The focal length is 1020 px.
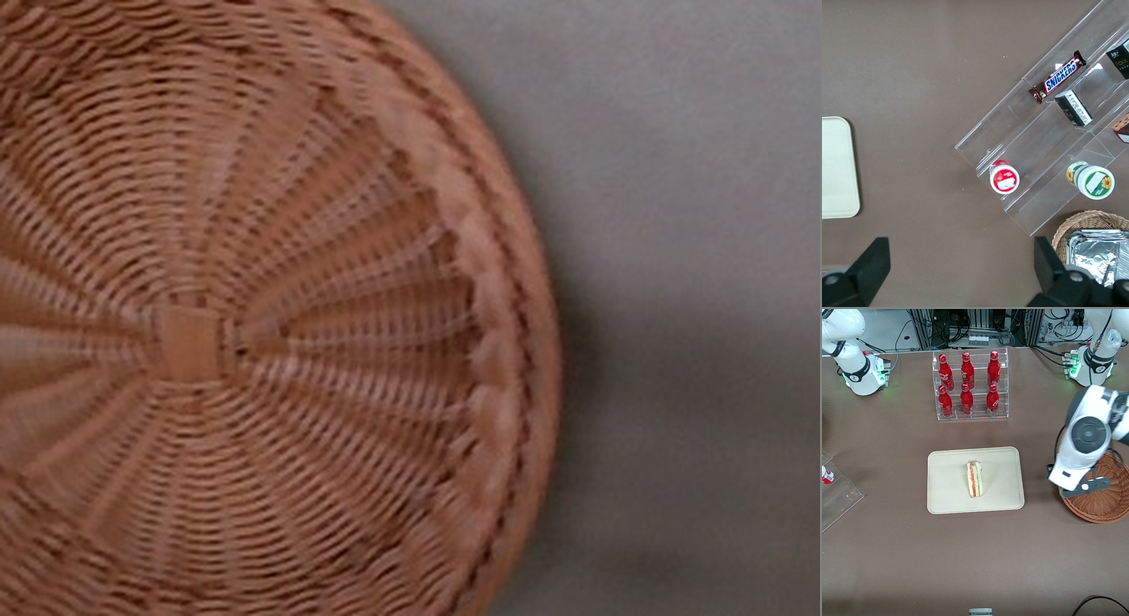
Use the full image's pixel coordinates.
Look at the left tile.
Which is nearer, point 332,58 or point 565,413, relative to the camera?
point 332,58

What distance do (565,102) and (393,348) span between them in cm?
10.8

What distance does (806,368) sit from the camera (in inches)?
13.94

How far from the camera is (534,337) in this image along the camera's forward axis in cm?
32.2

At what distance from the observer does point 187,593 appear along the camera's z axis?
0.426m

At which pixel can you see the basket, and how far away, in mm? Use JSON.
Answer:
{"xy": [171, 317], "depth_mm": 408}

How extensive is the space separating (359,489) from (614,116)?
0.170m

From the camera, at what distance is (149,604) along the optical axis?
42.4 cm

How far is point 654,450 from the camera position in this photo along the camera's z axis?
1.227 ft

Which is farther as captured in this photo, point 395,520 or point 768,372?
point 395,520

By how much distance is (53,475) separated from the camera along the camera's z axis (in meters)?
0.435

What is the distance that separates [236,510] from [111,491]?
0.056m

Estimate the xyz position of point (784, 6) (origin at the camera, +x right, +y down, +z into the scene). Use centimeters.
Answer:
(12.5, -10.0, 34.1)

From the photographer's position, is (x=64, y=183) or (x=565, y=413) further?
(x=64, y=183)

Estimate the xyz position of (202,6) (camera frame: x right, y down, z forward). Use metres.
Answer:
(-0.067, -0.098, 0.357)

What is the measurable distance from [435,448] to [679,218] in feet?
0.405

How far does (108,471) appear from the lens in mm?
428

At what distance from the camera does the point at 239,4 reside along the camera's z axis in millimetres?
347
